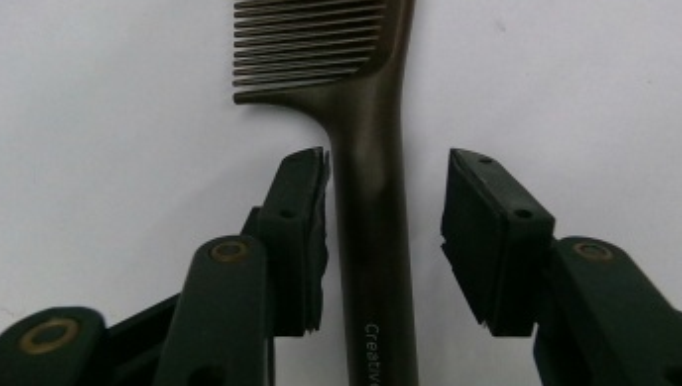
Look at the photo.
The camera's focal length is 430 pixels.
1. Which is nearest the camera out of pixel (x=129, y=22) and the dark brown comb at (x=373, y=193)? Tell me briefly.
the dark brown comb at (x=373, y=193)
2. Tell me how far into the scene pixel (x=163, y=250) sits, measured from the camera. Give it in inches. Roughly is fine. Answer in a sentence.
It's roughly 5 inches from the lens.
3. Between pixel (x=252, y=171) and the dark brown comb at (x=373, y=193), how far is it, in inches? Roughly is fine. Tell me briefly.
Straight line: 2 inches.
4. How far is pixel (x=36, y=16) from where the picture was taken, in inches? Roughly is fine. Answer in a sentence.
I'd estimate 5 inches.
